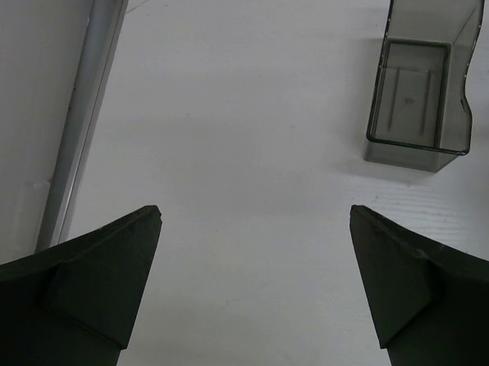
**The gripper must shift which way to line up with the dark translucent grey bin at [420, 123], left or right?**
right

**How far forward until the jaws are level with the dark translucent grey bin?**
around 16.8 cm

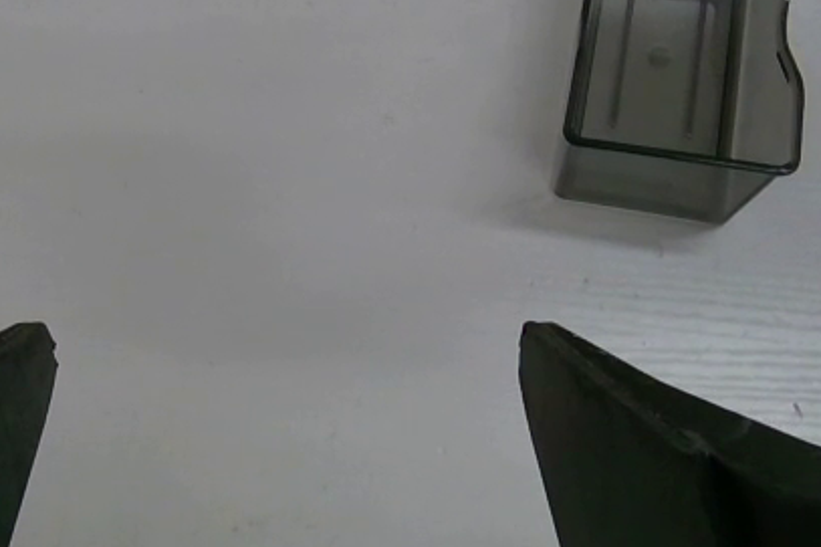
**The gripper must shift which way to line up with the dark translucent grey bin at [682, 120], left or right?**
right

**How far forward until the jaws are level with the dark translucent grey bin?**
around 18.2 cm

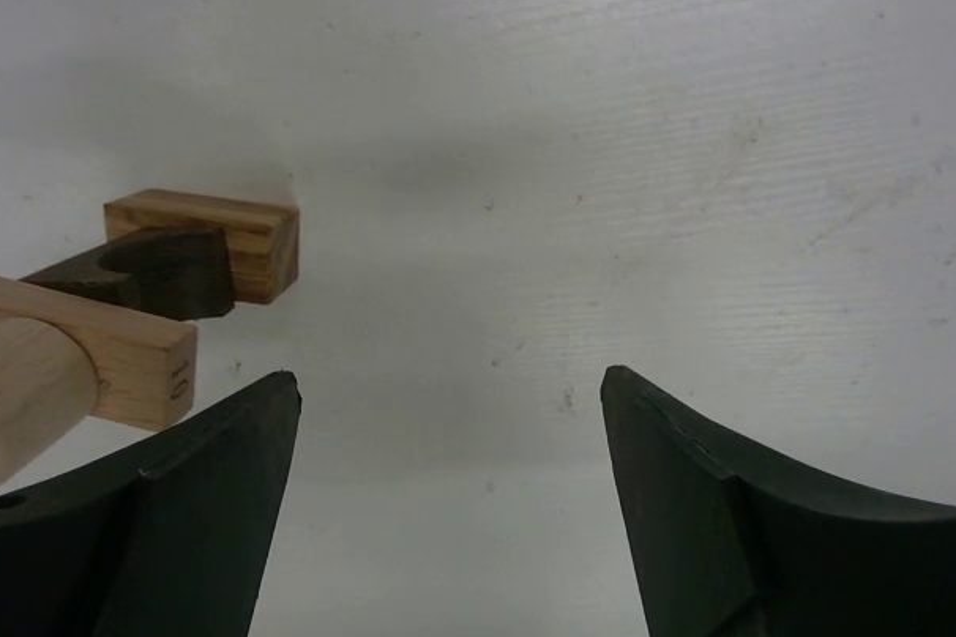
**The gripper must shift which way to line up with the pale wooden cylinder, left or right?**
left

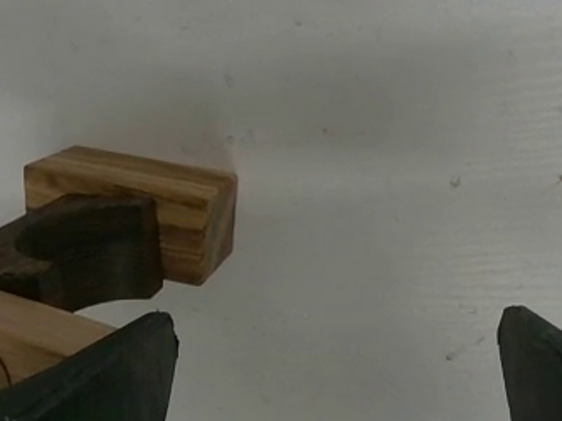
**The gripper must shift which way to line up with the square tan block, left or right?**
left

